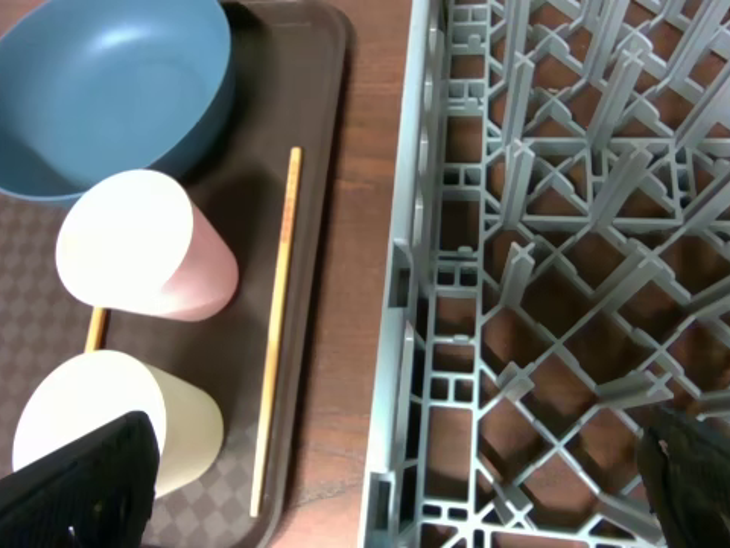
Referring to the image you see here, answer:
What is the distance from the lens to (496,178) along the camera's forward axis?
0.317 m

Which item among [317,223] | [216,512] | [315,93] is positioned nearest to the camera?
[216,512]

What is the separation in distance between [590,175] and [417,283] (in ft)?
0.459

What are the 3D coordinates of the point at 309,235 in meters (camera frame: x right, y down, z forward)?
(-0.037, -0.026, 0.334)

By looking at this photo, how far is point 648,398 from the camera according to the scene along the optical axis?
245mm

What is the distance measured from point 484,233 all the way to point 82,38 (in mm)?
358

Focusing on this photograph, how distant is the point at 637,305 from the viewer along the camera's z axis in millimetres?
281

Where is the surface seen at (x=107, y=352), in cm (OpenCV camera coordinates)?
(-12.4, 3.8, 24.4)

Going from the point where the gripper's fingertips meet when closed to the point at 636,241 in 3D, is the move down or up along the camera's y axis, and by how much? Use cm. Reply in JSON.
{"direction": "up", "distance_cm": 5.3}

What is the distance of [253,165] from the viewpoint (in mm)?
365

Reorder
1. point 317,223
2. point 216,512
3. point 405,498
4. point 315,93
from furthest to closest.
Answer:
point 315,93
point 317,223
point 216,512
point 405,498

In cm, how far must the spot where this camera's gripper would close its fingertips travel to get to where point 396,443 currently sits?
11.6

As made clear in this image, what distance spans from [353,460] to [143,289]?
14.9cm

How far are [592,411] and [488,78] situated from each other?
0.737 feet

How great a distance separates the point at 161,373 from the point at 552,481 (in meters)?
0.215

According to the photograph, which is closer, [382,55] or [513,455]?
[513,455]

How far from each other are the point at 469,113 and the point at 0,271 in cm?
36.0

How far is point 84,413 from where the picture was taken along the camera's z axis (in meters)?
0.238

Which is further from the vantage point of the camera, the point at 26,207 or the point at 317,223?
the point at 26,207

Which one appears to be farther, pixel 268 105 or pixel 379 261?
pixel 268 105

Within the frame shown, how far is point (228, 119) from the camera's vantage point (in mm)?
382

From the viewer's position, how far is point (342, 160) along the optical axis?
0.353 meters

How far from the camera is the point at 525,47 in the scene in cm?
34.3

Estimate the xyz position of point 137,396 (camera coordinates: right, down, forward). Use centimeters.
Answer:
(-10.6, 5.7, 23.6)

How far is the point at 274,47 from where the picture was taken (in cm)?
39.6

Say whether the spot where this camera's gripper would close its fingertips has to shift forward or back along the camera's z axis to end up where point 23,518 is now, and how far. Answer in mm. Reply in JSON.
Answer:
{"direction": "back", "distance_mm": 26}

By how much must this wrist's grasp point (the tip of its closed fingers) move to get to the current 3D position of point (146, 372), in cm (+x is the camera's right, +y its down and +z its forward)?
(-10.7, 1.2, 14.3)
